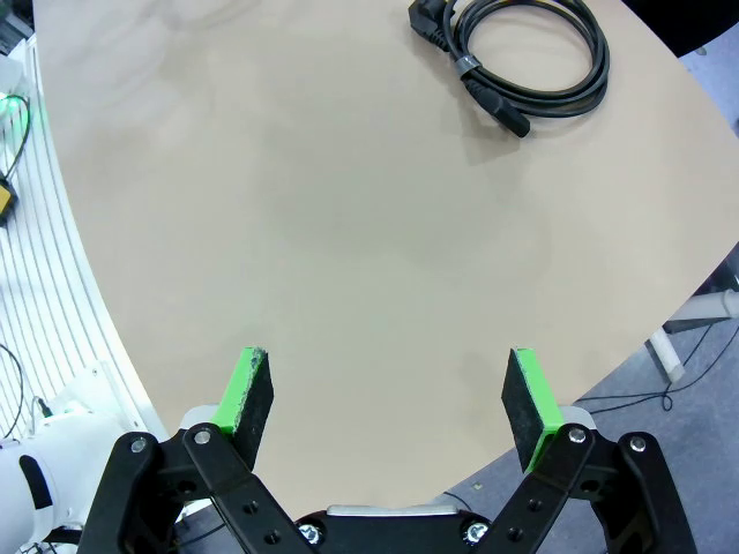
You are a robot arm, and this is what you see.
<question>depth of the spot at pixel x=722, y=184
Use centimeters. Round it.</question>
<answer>Looks like 28 cm.</answer>
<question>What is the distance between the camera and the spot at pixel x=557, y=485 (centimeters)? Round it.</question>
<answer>It's roughly 8 cm from the lens.</answer>
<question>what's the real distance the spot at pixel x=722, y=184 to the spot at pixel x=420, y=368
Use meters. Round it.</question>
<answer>Just about 0.33 m.</answer>
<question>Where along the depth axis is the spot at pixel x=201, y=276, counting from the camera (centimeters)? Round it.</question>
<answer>About 32 cm from the camera.</answer>
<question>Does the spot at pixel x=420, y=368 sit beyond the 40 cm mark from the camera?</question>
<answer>No.</answer>
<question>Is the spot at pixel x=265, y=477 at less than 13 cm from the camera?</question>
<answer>No.</answer>
